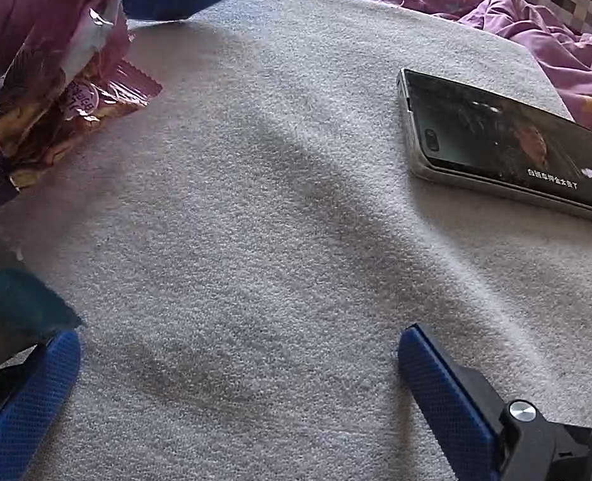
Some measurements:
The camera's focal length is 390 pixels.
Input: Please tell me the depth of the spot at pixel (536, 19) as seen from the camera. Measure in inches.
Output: 31.6 inches.
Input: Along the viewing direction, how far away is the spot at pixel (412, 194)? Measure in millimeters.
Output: 153 millimeters.
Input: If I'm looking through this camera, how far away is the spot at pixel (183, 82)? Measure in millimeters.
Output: 178 millimeters.
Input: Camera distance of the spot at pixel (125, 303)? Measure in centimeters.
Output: 11.2 centimeters.
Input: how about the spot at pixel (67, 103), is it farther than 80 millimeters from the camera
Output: Yep.
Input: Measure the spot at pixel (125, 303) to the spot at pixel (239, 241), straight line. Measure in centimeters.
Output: 4.3 centimeters.
